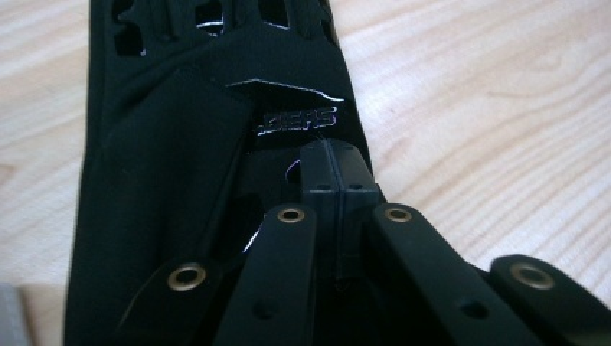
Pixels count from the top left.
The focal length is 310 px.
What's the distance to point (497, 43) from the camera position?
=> 0.140 m.
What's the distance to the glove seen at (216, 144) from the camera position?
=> 0.101 m.
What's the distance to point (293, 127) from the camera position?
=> 0.105 m.
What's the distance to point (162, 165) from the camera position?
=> 0.097 m.
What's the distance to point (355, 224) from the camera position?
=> 0.085 m.
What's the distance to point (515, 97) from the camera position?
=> 0.131 m.
